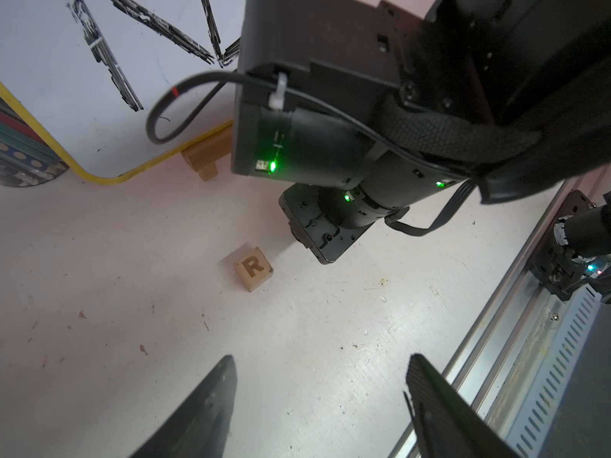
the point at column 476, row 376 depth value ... 29 cm
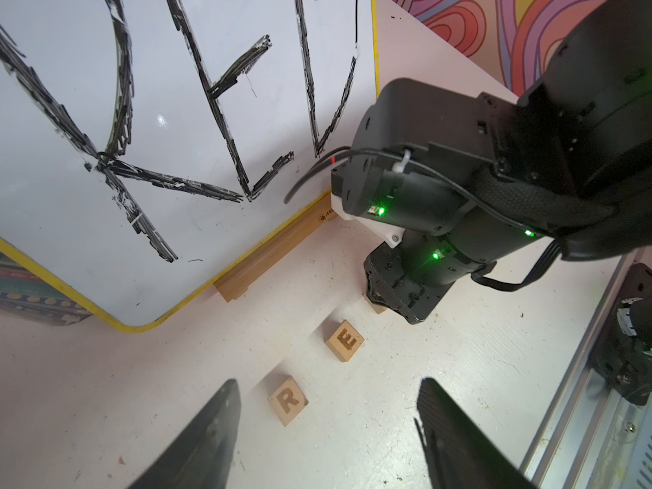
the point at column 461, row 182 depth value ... 14 cm
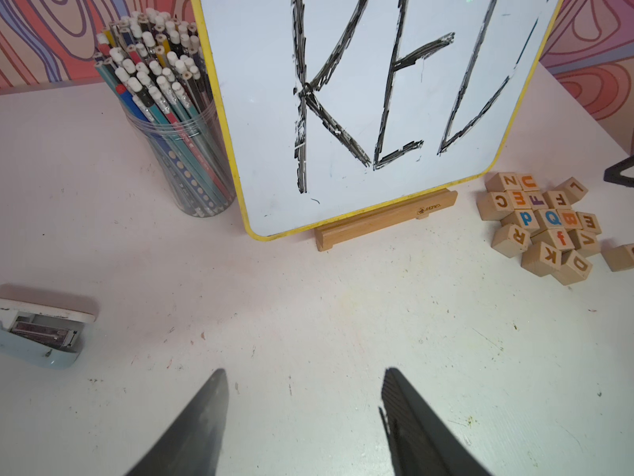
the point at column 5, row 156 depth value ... 33 cm
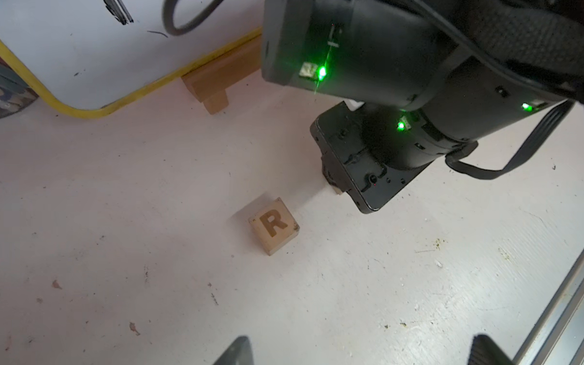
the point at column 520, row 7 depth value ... 8 cm
